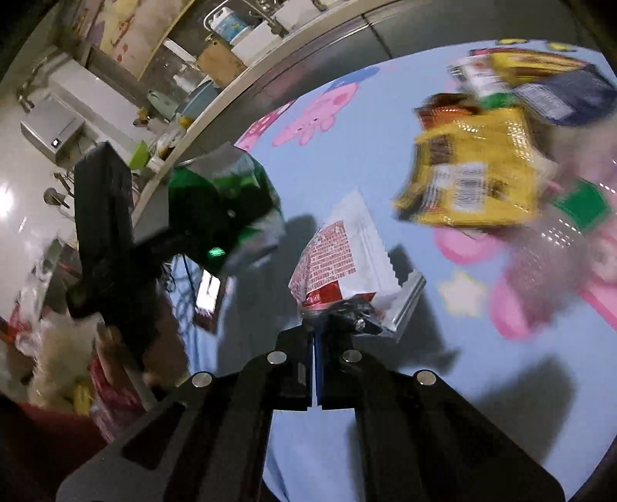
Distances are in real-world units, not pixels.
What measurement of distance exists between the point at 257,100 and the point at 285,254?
64.3cm

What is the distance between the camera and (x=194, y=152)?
843mm

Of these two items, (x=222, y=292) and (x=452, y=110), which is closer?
(x=452, y=110)

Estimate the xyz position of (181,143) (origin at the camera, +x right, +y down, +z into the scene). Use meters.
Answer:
(-0.532, -0.452, 0.798)

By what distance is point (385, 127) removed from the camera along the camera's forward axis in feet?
0.734

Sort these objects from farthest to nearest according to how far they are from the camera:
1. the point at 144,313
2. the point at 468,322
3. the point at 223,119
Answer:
the point at 223,119, the point at 144,313, the point at 468,322

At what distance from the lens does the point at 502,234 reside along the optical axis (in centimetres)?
11.1

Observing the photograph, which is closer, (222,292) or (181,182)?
(181,182)

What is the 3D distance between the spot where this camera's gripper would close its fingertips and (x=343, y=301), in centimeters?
3.2

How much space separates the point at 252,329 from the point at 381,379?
186mm

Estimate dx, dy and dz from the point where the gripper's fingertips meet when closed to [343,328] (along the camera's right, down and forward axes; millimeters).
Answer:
(14, -3, -29)

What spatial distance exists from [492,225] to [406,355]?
0.097 metres

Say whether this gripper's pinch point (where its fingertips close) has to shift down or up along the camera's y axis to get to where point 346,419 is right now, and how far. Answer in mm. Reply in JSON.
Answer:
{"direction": "down", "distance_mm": 77}

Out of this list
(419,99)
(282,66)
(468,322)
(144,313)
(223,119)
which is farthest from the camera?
(223,119)

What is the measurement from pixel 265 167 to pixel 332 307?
33.3 centimetres

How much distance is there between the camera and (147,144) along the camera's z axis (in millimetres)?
1244

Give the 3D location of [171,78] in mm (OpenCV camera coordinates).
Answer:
(-867, -1082, 985)

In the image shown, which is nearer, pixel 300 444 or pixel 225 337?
pixel 300 444

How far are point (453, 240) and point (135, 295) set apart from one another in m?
0.212

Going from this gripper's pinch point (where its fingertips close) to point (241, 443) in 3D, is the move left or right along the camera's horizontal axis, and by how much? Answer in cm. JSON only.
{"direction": "left", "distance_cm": 1.8}

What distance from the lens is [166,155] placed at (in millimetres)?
1030

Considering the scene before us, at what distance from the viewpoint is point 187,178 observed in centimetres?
15.0

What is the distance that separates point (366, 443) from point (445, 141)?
0.186 m

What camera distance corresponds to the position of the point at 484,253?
0.116 meters

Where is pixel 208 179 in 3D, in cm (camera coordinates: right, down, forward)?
(-7.4, -5.3, 15.5)

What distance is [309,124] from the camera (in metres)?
0.347

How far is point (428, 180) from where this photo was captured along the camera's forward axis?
15.6 centimetres
